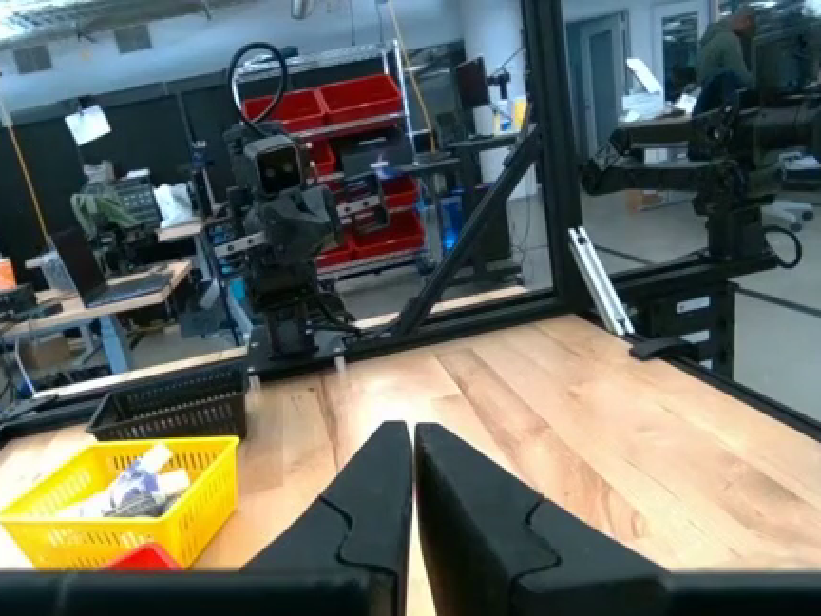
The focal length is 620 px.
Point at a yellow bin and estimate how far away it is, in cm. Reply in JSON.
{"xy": [61, 542], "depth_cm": 42.4}
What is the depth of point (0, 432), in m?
0.731
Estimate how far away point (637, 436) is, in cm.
48.0
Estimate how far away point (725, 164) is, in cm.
77.6
